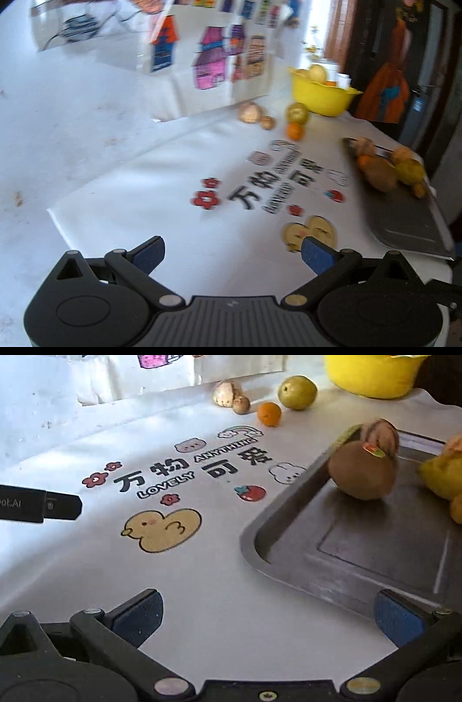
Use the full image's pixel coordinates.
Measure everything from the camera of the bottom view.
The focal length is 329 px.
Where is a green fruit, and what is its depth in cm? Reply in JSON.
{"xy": [298, 392], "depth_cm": 45.2}
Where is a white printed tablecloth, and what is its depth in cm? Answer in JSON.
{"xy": [159, 478], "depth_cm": 33.5}
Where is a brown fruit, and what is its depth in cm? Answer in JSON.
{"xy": [361, 475], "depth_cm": 28.4}
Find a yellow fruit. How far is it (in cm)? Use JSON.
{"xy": [454, 475], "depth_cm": 27.6}
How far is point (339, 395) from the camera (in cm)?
54.5
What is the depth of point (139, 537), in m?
0.264
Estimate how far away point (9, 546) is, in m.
0.245
